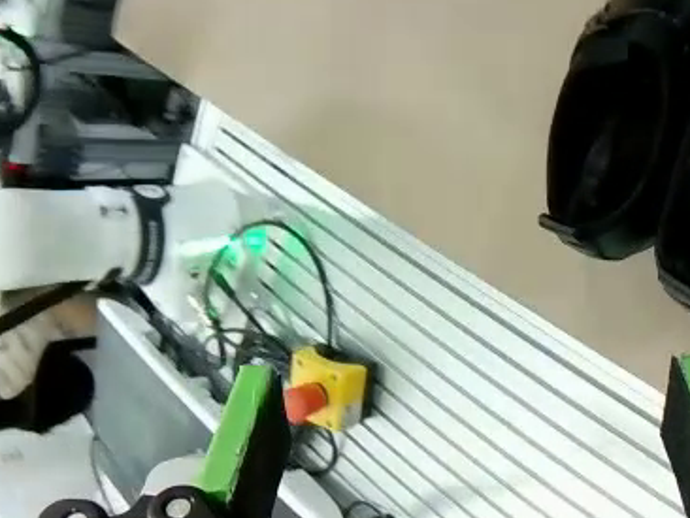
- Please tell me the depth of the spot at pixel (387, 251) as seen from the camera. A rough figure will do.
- 75 cm
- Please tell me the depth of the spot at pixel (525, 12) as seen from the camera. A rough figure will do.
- 44 cm
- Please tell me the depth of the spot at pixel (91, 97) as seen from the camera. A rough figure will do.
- 207 cm
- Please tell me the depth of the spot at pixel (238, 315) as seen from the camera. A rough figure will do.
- 91 cm
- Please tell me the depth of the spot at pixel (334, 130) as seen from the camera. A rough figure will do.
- 58 cm
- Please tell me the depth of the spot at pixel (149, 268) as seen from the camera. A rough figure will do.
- 86 cm
